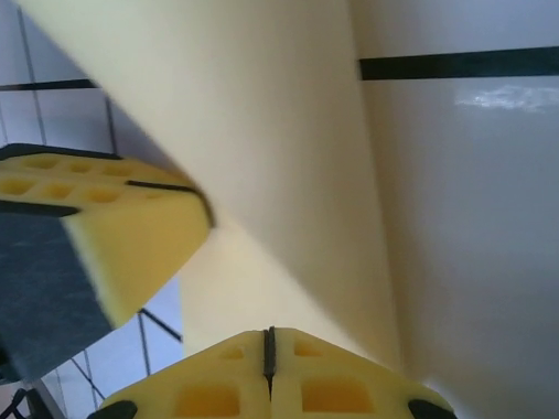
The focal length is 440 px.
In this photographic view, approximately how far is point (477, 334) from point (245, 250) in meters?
0.07

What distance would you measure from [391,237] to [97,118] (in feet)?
0.47

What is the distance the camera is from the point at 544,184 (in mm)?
67

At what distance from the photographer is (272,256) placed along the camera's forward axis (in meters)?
0.12

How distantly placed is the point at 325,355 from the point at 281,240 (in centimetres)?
3.8

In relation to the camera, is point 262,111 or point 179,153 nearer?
point 262,111

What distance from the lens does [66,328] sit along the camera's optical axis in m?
0.12

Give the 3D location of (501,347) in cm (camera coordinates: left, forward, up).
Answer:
(-3.9, 7.9, -2.4)

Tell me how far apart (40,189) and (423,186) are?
0.326 ft

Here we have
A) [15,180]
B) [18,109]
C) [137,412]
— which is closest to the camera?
[137,412]

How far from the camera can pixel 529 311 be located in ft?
0.24

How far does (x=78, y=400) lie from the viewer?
34.6 cm

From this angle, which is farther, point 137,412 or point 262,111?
point 262,111

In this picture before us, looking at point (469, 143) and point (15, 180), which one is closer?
point (469, 143)

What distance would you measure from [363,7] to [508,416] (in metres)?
0.08

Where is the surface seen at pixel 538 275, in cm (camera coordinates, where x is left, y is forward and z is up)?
(-4.1, 7.1, -1.0)

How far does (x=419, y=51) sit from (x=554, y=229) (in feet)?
0.12

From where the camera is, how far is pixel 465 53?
0.07 metres

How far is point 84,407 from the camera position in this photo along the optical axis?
0.34 meters

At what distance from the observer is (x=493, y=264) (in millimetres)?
76

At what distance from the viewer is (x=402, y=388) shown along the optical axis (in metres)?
0.07

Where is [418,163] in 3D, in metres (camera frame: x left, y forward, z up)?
(-0.025, 0.081, 0.008)

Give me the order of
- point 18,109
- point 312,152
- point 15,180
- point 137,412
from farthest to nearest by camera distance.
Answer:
point 18,109
point 15,180
point 312,152
point 137,412
